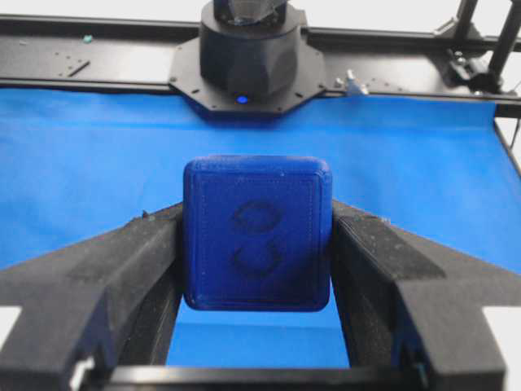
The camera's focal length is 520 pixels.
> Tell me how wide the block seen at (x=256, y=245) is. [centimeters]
I'd put it at 3.9 centimeters.
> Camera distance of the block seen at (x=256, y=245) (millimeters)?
The block seen at (x=256, y=245) sits about 136 millimeters away.
